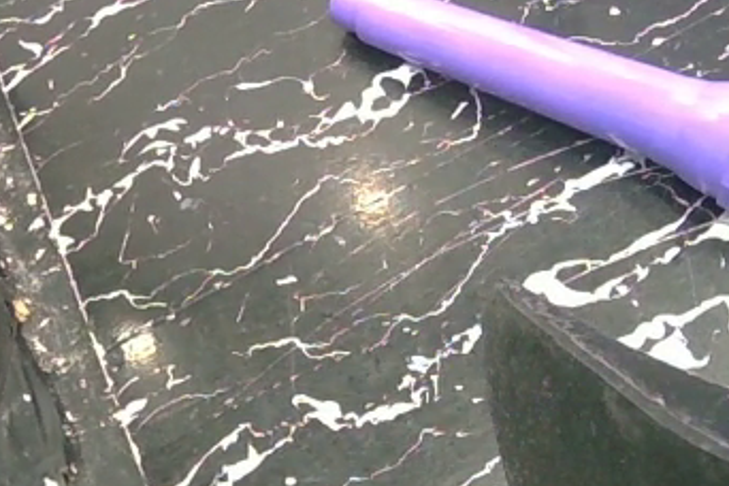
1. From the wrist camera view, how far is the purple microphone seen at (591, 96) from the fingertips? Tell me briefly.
Looks like 9.5 inches.
